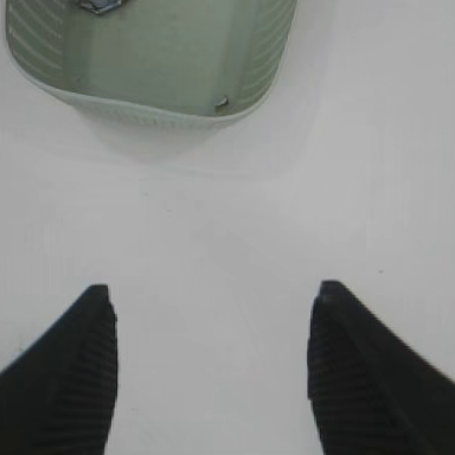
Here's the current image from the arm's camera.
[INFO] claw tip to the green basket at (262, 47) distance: 11 inches
